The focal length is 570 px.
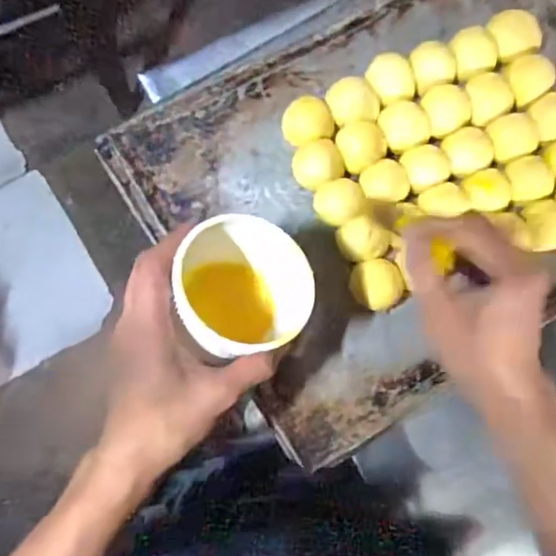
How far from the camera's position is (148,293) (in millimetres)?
357

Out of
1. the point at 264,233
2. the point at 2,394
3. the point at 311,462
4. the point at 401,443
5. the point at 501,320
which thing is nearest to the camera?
the point at 501,320

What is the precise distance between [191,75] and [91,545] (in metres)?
0.381

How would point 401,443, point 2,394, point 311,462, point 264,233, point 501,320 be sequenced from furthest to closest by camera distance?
point 2,394 > point 401,443 > point 311,462 > point 264,233 > point 501,320

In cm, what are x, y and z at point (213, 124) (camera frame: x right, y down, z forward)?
(-5.3, -13.3, 51.0)

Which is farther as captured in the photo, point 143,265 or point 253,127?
point 253,127

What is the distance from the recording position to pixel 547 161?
50.3cm

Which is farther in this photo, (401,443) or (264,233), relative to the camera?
(401,443)

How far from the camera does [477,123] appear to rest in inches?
20.01

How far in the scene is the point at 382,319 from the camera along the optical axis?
49.7 centimetres

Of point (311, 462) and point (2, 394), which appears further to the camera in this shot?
point (2, 394)

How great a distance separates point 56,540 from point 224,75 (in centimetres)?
38.6

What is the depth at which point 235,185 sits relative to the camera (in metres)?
0.506

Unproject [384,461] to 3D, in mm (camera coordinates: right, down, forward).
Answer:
(104, 176, 530)

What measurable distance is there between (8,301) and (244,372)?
3.883ft

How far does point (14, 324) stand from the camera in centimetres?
140.3

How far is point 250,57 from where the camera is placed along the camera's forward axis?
1.710 feet

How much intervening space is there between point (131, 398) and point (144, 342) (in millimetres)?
36

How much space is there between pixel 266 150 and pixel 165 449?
0.272 meters

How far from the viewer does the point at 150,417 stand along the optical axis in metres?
0.357

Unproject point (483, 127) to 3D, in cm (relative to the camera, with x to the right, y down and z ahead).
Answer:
(19.0, -13.7, 50.8)

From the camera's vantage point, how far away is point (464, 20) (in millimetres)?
526

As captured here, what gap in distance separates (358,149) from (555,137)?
0.183 meters
